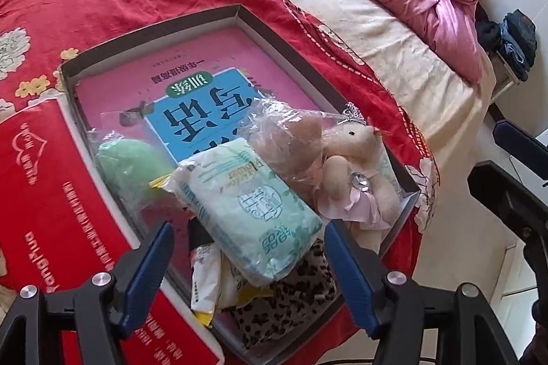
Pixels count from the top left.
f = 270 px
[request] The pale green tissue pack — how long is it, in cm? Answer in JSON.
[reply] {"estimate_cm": 8}
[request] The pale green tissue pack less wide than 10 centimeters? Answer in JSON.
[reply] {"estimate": true}
